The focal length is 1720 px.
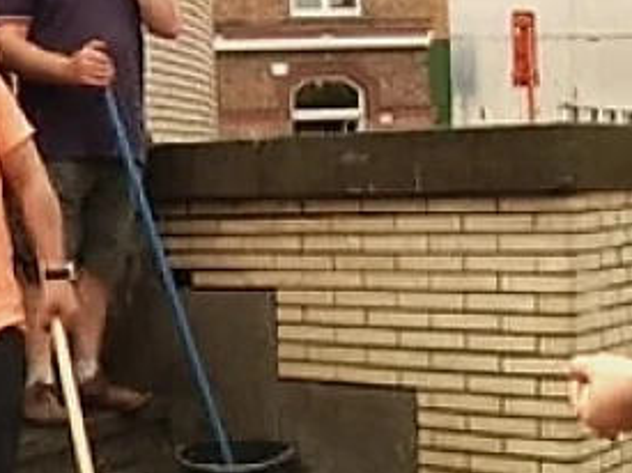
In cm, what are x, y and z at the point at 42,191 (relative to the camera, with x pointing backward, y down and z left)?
(-441, -11, 70)

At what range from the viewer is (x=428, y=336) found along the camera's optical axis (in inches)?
217

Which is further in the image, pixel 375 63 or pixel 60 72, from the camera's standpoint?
pixel 375 63

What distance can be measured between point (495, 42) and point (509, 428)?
11.1 m

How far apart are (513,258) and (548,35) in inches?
443

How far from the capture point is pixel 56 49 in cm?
556

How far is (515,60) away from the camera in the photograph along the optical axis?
1499 cm

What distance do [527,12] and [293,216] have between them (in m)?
10.2

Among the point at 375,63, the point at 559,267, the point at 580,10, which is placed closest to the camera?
the point at 559,267

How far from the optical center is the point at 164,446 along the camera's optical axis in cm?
603

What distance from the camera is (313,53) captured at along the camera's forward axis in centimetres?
3373

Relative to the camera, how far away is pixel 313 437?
580 cm

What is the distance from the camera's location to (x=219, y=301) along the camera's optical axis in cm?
603

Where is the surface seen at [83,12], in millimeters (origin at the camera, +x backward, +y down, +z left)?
(-5555, -721, 748)

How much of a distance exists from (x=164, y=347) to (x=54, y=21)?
50.4 inches

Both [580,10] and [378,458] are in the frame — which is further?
[580,10]

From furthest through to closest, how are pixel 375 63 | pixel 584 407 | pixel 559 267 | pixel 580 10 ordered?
pixel 375 63 → pixel 580 10 → pixel 559 267 → pixel 584 407

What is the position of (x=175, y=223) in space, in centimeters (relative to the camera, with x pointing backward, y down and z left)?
(-617, -4, 50)

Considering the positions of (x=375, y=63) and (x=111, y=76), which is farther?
(x=375, y=63)

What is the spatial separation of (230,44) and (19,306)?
95.8 feet

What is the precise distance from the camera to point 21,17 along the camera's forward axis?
554 cm

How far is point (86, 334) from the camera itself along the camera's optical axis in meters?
5.74

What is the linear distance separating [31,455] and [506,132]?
70.3 inches
